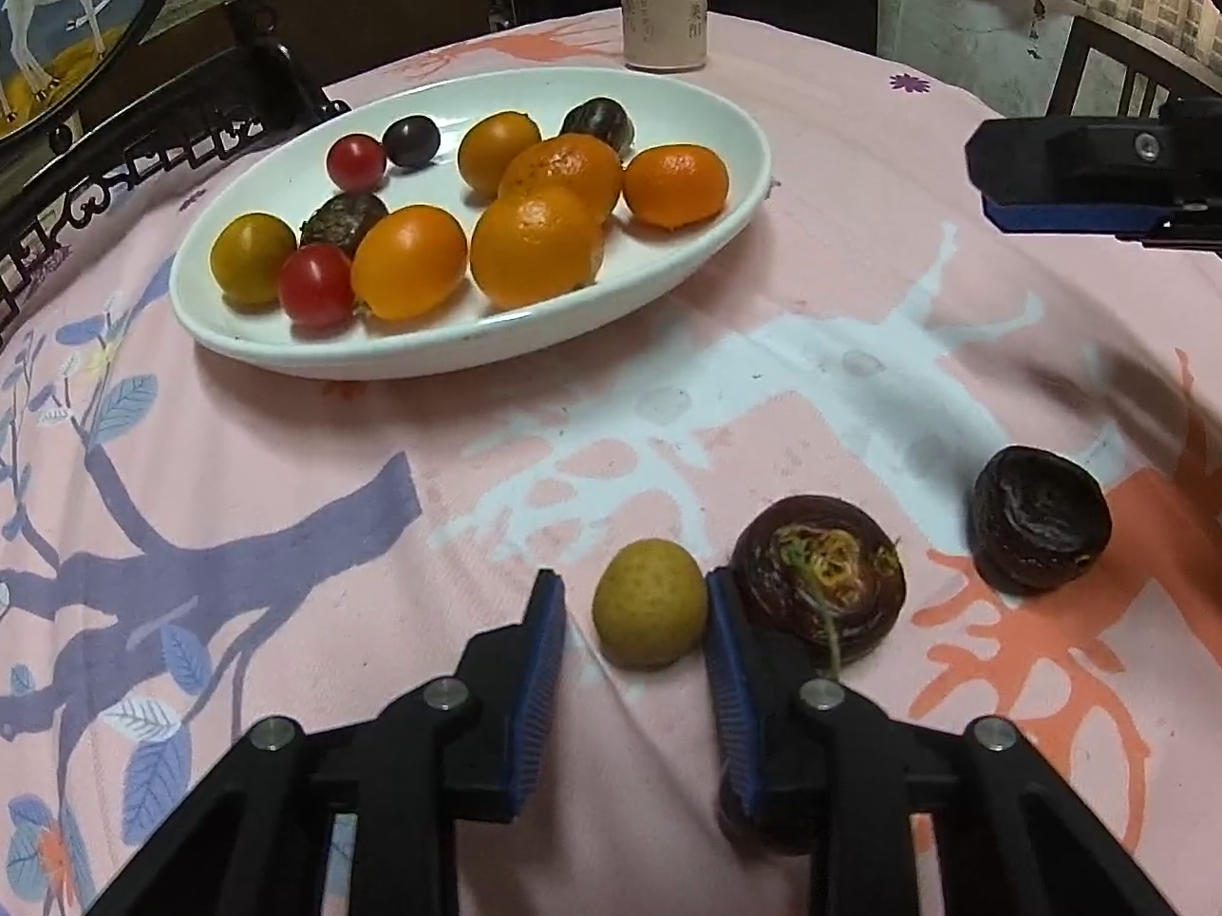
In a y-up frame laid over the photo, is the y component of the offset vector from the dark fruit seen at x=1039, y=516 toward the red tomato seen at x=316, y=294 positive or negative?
positive
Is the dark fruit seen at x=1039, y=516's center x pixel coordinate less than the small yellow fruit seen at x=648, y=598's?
no
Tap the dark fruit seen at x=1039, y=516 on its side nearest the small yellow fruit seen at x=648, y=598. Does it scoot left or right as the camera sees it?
right
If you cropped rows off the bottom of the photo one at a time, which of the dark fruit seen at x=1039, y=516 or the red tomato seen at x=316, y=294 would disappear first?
the dark fruit
